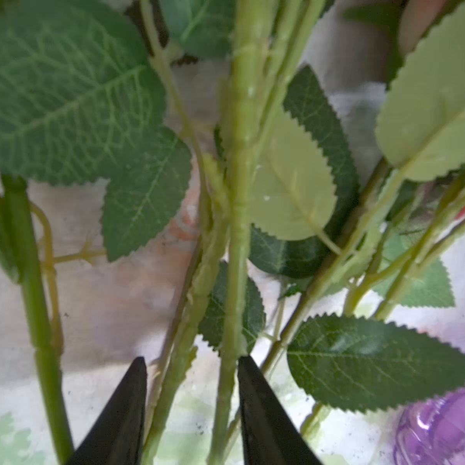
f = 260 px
**Where do I need to move, side to side and up and down, to be pointing at the rose-tinted vase in centimeters?**
right: 13.3 centimetres, down: 5.5 centimetres

**Along the direction of approach, how far does the rose-tinted vase lie ahead of the tips in centimeters?**
1.0 centimetres

